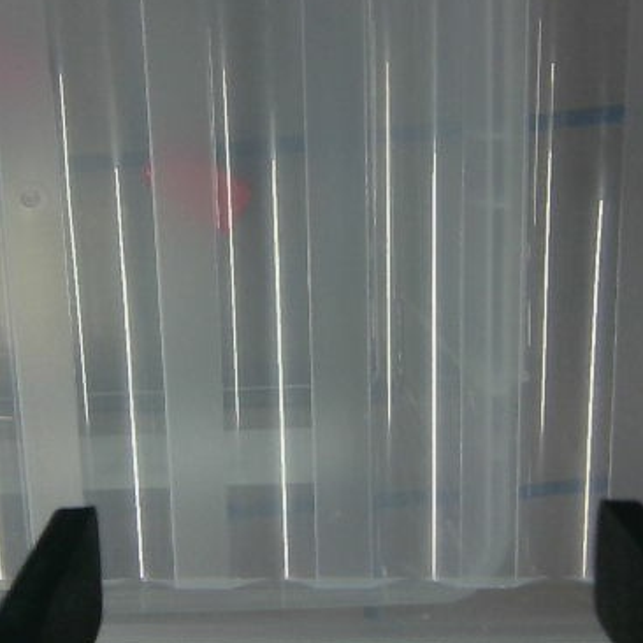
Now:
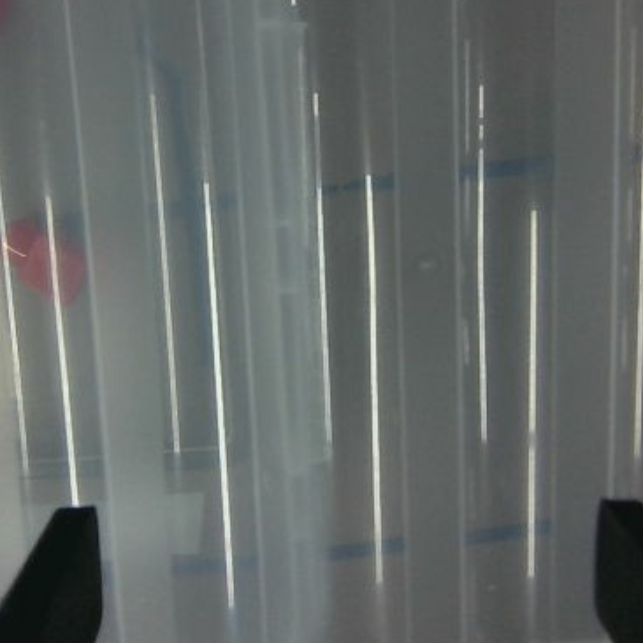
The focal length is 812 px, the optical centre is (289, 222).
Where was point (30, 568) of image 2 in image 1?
on the gripper
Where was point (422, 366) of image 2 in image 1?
[636, 288]
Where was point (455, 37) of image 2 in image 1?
out of view
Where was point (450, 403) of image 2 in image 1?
out of view
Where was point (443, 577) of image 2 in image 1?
out of view
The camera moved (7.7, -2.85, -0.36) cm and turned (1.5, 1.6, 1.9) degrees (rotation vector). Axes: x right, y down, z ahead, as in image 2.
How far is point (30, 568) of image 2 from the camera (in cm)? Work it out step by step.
Match in image 1: it moves with the camera, so can't triangulate
Depth ≈ 12.2 cm
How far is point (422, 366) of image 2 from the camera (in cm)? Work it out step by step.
Match in image 1: (636, 288)
Lens distortion: small
Without the rotation = (636, 288) rotated by (-1.5, -1.6, -1.9) degrees = (613, 297)
Disparity in x = 613 - 422 = 191 px
Pixels from centre = 613 - 289 = 324 px
Depth = (focal length × move right - pixels from centre × move ahead) / disparity = (812 × 7.7 - 324 × (-0.36)) / 191 = (6252.4 - (-116.64)) / 191 = 6369.04 / 191 = 33.3 cm
